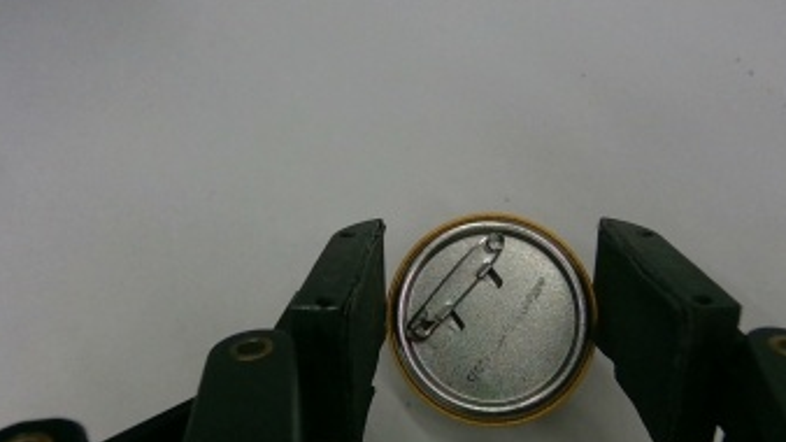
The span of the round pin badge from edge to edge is 3.6 cm.
